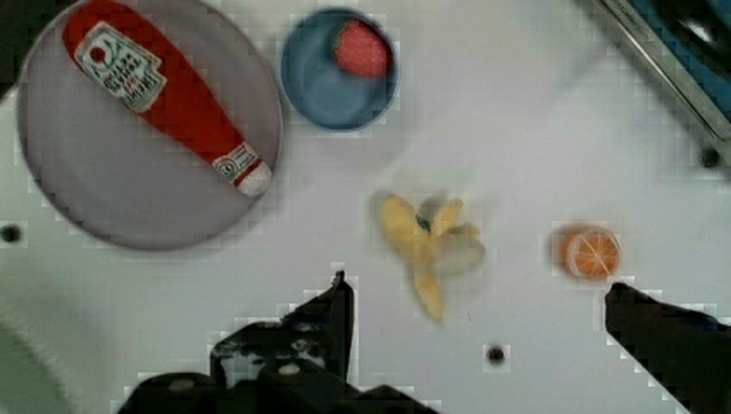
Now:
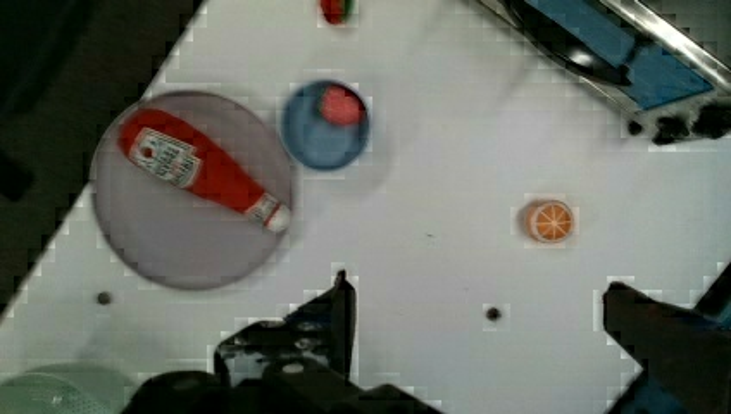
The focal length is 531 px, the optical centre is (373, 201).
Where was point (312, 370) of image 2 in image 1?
on the gripper
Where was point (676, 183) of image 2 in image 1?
out of view
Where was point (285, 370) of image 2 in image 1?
on the gripper
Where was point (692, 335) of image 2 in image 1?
on the gripper
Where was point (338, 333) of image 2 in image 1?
on the gripper
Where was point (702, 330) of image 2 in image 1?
on the gripper
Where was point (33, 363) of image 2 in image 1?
out of view
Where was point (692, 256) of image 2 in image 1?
out of view
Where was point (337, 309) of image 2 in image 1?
on the gripper
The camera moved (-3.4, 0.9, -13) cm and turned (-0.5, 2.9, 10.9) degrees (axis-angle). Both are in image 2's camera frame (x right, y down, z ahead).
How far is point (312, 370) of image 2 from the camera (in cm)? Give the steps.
Same point in image 1: it moves with the camera, so can't triangulate
Depth: about 10.1 cm
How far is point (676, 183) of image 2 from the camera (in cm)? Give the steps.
Same point in image 1: out of view, so can't triangulate
Depth: about 69.3 cm
